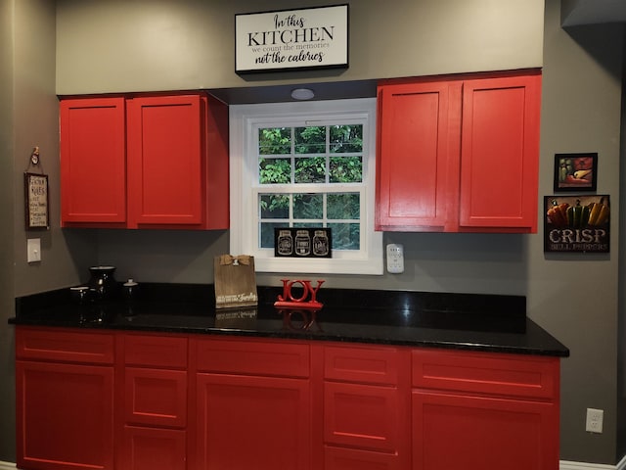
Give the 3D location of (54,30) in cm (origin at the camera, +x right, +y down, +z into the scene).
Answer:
(-147, -116, 235)

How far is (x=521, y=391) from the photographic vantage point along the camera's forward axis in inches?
68.4

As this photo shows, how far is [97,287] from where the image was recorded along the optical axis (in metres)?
2.53

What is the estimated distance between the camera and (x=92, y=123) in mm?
2350

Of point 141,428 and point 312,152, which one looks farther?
point 312,152

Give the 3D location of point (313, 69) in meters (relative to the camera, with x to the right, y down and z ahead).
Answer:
(0.00, -0.84, 2.11)

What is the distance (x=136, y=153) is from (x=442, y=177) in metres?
1.66

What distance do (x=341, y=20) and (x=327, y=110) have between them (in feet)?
1.81

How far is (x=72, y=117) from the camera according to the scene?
2369mm

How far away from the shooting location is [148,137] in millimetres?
2311

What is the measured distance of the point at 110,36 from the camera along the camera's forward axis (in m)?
2.31

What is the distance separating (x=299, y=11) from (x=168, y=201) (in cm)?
122

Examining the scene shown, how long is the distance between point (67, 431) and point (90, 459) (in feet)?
0.61

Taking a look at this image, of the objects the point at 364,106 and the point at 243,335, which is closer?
the point at 243,335

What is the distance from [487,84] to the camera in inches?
78.6

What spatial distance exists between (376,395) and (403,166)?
1.10m

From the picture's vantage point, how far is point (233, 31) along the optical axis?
2186 millimetres

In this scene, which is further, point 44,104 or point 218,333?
point 44,104

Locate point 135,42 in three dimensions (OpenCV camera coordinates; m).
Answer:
(-0.98, -1.06, 2.29)

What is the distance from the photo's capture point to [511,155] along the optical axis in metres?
1.99

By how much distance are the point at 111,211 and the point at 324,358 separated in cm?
147
